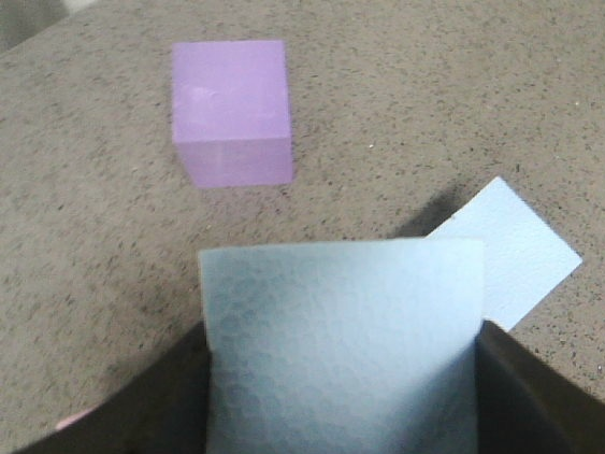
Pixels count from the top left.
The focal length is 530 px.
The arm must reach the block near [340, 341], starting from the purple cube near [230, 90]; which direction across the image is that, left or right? right
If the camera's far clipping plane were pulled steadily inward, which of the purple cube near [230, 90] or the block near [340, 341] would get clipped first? the purple cube
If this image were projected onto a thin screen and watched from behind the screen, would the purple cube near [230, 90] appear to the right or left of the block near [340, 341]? right
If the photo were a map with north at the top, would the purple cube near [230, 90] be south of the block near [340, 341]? no
